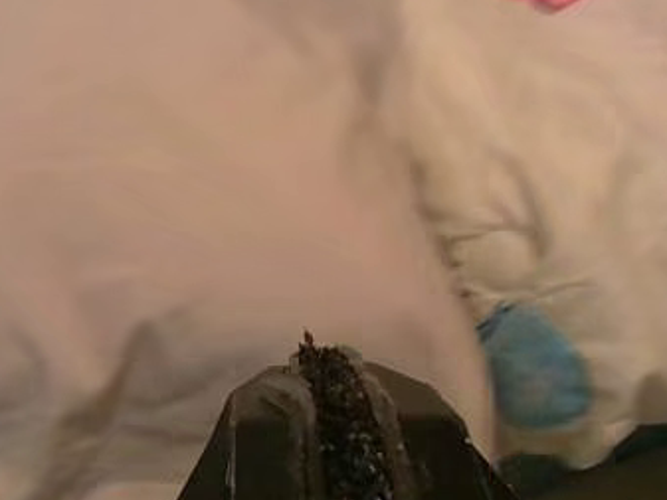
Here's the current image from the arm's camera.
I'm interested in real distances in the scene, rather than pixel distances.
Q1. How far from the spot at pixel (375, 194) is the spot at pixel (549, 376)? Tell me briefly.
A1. My estimate is 152 millimetres.

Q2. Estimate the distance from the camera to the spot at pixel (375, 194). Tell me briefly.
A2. That's 379 millimetres.

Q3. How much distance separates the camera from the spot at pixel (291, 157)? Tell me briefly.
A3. Looks like 373 millimetres.

